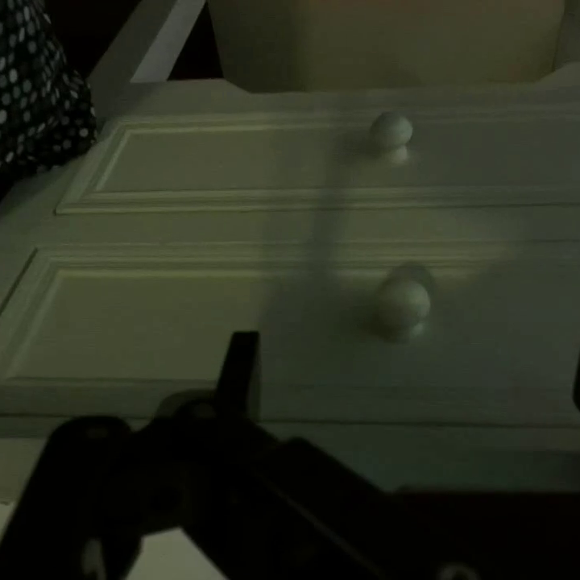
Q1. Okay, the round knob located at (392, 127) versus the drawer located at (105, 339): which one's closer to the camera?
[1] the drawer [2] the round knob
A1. [1] the drawer

